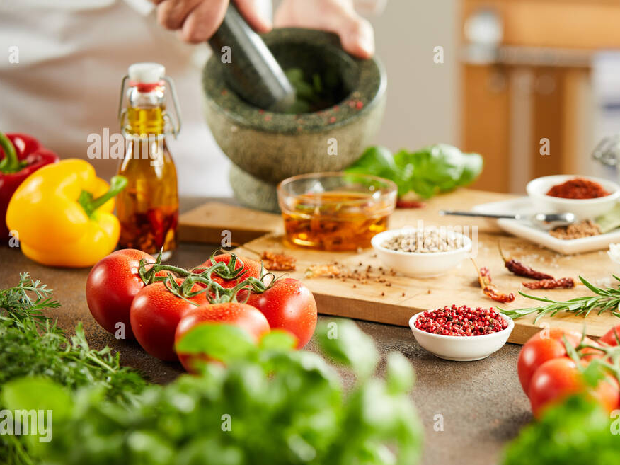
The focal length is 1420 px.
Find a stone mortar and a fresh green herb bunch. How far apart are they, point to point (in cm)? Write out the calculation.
Stone mortar: pixel (295, 134), depth ≈ 133.7 cm
Fresh green herb bunch: pixel (250, 417), depth ≈ 77.3 cm
Difference in the image plane ≈ 21.2 cm
Depth difference = 133.7 - 77.3 = 56.4 cm
Straight-line distance = √(difference in the image plane² + depth difference²) = √(21.2² + 56.4²) = 60.3 cm
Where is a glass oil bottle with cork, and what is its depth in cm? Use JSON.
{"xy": [148, 160], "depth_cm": 124.4}
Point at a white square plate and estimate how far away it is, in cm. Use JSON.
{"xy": [575, 243], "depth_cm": 126.3}
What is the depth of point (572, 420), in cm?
79.3
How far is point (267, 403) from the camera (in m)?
0.773
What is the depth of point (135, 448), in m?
0.767
